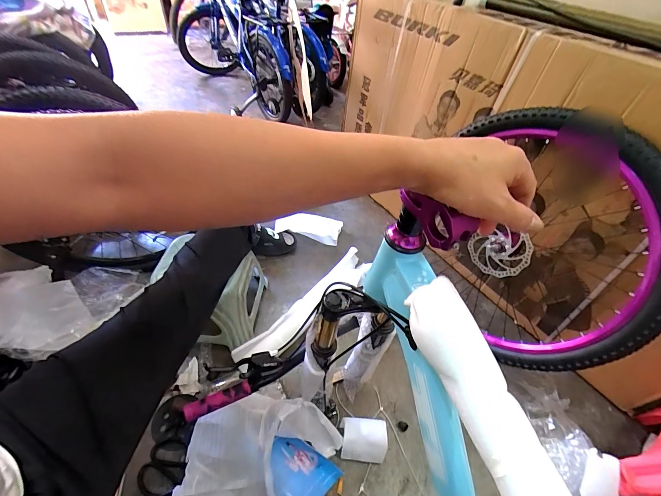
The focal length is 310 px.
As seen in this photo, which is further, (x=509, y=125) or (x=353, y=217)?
(x=353, y=217)

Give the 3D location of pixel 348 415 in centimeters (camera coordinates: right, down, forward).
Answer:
(4.6, 42.3, 78.7)

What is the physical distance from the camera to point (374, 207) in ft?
4.783

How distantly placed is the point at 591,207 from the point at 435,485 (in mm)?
664

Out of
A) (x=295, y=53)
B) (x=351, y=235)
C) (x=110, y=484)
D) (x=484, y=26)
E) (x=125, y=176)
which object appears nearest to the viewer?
(x=125, y=176)

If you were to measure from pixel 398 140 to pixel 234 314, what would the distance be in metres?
0.655

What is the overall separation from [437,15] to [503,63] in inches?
10.76

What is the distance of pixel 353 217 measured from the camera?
133.0 centimetres

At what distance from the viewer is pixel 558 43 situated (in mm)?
698

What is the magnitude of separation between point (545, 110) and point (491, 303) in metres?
0.600

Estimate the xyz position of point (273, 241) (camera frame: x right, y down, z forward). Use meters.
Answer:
(-0.202, -0.024, 1.117)

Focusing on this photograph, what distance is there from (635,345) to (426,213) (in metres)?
0.674

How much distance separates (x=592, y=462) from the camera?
66.9 cm

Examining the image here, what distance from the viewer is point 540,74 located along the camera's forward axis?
73.4 cm

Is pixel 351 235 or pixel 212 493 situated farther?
pixel 351 235

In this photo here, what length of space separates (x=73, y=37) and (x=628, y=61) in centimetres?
189.7

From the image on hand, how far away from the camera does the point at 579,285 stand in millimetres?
815

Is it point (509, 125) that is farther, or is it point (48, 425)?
point (509, 125)

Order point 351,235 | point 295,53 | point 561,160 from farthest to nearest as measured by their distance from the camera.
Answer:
1. point 295,53
2. point 351,235
3. point 561,160

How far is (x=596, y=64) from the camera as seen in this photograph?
0.641m

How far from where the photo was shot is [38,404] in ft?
1.418

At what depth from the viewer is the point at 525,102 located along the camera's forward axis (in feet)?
2.537

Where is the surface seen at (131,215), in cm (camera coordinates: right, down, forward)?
(-14.7, -2.4, 23.1)
